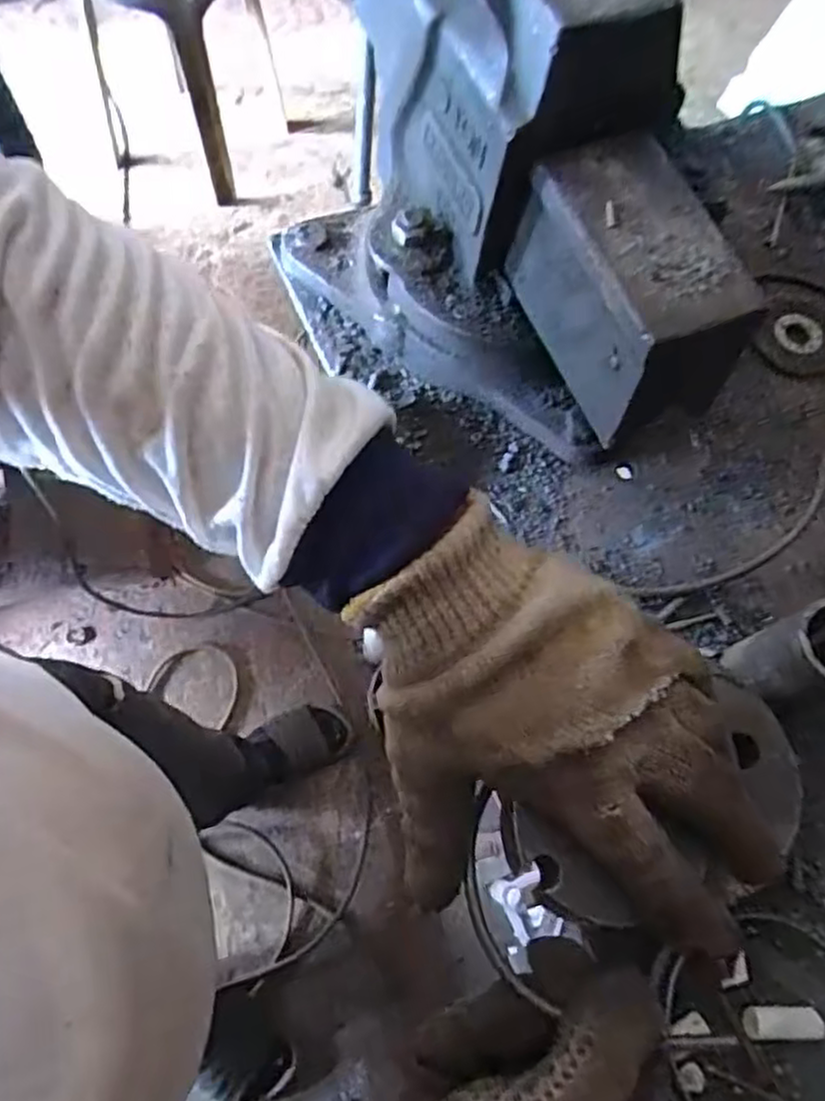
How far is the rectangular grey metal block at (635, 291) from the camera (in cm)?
33.2
